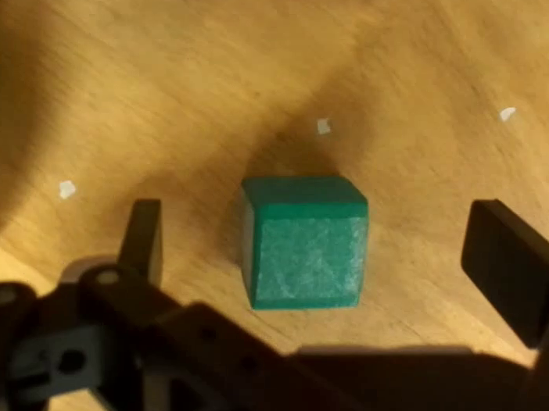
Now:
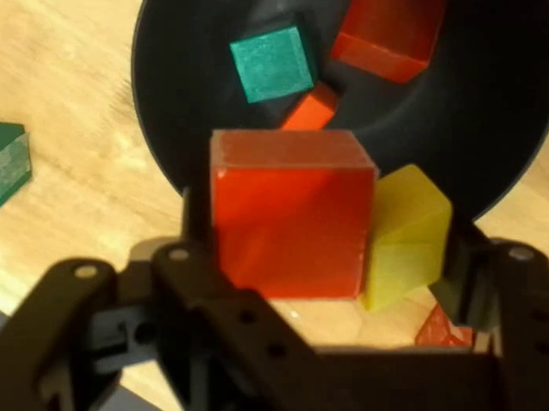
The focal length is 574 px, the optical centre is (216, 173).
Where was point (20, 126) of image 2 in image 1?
out of view
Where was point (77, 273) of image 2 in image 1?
on the gripper
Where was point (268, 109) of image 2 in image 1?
out of view
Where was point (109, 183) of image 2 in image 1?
out of view
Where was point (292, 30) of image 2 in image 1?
out of view
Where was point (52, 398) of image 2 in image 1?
on the gripper
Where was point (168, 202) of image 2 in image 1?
out of view
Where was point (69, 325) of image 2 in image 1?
on the gripper
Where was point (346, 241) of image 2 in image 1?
moved
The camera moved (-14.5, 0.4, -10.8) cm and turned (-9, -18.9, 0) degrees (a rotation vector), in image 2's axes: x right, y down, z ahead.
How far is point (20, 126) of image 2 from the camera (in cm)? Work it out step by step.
In image 1: out of view, so can't triangulate
Depth: about 34.9 cm
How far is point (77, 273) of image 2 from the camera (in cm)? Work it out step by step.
In image 1: it moves with the camera, so can't triangulate
Depth: about 11.2 cm
